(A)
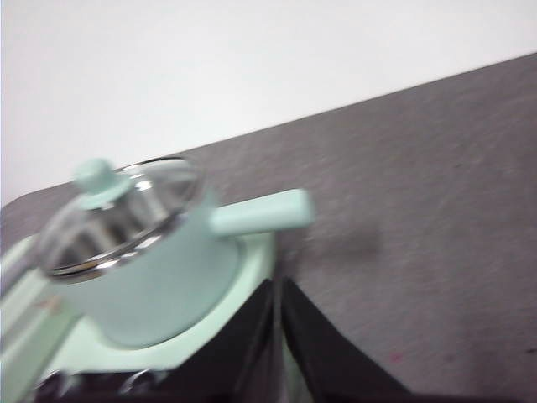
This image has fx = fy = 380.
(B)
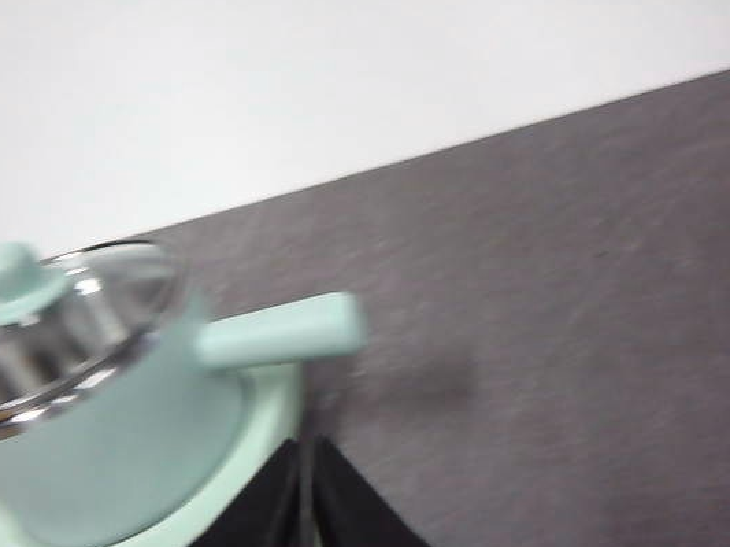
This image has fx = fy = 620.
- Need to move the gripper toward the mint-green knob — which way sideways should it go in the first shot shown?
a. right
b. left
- b.
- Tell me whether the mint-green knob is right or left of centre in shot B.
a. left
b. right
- a.
